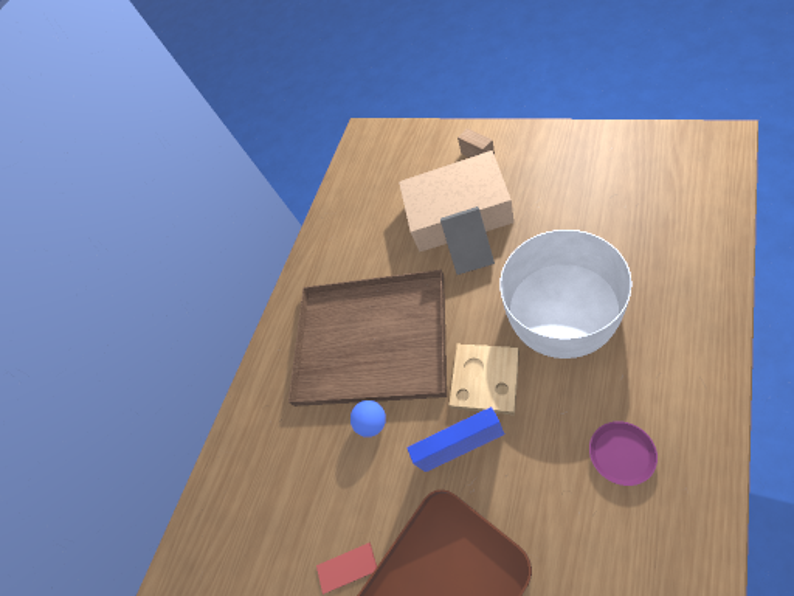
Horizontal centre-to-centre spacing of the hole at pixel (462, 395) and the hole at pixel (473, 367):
0.036 m
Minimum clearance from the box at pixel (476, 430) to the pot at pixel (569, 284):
0.091 m
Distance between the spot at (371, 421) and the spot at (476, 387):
0.130 m
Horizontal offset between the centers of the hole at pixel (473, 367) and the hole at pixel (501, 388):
0.042 m
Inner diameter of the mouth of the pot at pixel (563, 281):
0.136 m
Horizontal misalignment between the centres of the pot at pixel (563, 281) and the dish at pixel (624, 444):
0.179 m
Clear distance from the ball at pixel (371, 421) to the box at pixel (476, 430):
0.052 m
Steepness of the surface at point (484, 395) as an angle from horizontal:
0 degrees
